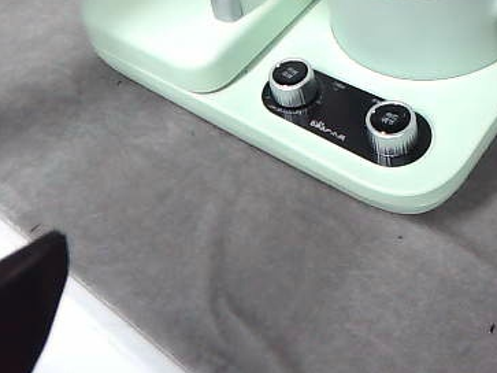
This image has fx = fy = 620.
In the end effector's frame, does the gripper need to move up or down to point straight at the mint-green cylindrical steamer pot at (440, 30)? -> down
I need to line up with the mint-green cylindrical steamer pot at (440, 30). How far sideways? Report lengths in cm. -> 9.6 right
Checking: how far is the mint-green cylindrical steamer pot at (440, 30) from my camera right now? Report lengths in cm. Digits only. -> 40.8
